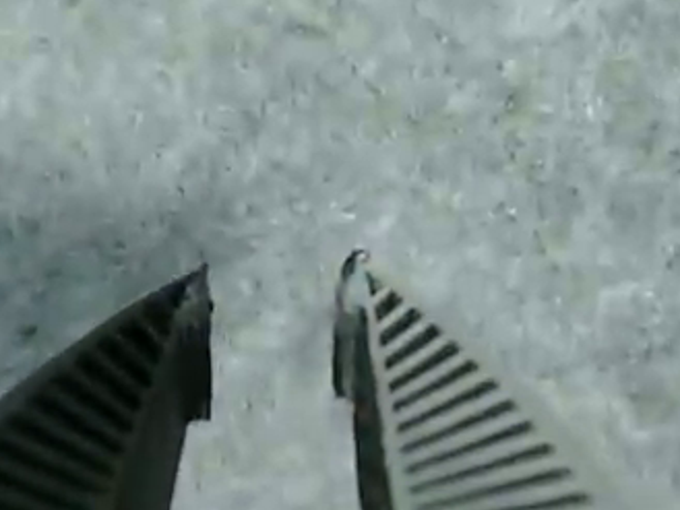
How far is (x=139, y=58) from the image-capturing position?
0.519ft

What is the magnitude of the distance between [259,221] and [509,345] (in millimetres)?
46

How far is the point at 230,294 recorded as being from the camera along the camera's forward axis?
0.16 m

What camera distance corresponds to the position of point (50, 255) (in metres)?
0.17

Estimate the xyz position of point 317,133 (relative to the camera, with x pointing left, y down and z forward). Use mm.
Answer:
(4, -20, 156)

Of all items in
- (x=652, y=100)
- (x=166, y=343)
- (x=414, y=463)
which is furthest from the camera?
(x=652, y=100)

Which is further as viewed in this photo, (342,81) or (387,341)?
(342,81)

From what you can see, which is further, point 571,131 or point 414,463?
point 571,131

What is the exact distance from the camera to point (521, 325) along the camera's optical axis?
0.513 ft

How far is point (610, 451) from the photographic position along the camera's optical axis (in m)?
0.16

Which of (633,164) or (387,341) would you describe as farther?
(633,164)

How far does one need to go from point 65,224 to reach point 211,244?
0.090 feet

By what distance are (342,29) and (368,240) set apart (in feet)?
0.12

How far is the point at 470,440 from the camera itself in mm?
96

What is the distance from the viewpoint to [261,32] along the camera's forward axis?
155mm

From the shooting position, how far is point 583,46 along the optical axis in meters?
0.15

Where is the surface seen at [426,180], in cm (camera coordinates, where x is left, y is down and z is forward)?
(-1.4, -1.2, 15.5)

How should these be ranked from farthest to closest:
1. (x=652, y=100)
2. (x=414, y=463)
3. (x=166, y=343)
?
(x=652, y=100), (x=166, y=343), (x=414, y=463)

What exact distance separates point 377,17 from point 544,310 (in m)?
0.06

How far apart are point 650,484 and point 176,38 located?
0.347 ft

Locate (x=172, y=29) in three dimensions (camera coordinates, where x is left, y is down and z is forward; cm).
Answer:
(2.9, -3.9, 15.7)

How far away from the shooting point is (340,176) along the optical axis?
0.514ft

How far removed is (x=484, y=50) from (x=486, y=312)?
4.3 cm
